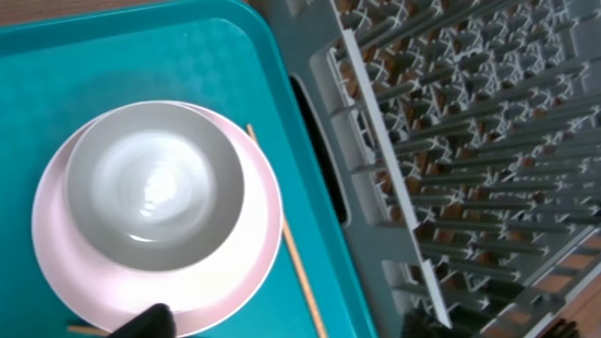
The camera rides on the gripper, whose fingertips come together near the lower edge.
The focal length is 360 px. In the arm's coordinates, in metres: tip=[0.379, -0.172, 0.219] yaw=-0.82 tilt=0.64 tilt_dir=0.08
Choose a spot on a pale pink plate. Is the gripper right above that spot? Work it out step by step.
Pale pink plate: at (107, 292)
Spot straight below the gripper: (180, 247)
Offset right in the image ≈ -0.050 m
Offset up in the image ≈ -0.035 m
Image right, in the arm's axes = (cos(yaw), sin(yaw)) = (cos(-0.82), sin(-0.82)) = (0.682, -0.731)
Image up, in the arm's axes = (-sin(yaw), cos(yaw)) = (0.731, 0.682)
Move = offset right * image right + offset up * image up = -0.050 * (0.682, -0.731) + (-0.035) * (0.731, 0.682) = (-0.060, 0.013) m
New position = tip + move = (0.379, -0.172) + (-0.060, 0.013) = (0.319, -0.159) m
Distance to move = sqrt((-0.060)^2 + 0.013^2) = 0.061 m
Lined up (within 0.02 m)? 0.061 >= 0.02, so no
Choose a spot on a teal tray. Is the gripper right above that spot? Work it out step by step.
Teal tray: at (32, 76)
Spot straight below the gripper: (180, 247)
Offset right in the image ≈ -0.104 m
Offset up in the image ≈ 0.126 m
Image right, in the arm's axes = (cos(yaw), sin(yaw)) = (cos(-0.82), sin(-0.82)) = (0.682, -0.731)
Image up, in the arm's axes = (-sin(yaw), cos(yaw)) = (0.731, 0.682)
Move = offset right * image right + offset up * image up = -0.104 * (0.682, -0.731) + 0.126 * (0.731, 0.682) = (0.021, 0.162) m
New position = tip + move = (0.379, -0.172) + (0.021, 0.162) = (0.400, -0.010) m
Distance to move = sqrt(0.021^2 + 0.162^2) = 0.163 m
Lined up (within 0.02 m)? 0.163 >= 0.02, so no
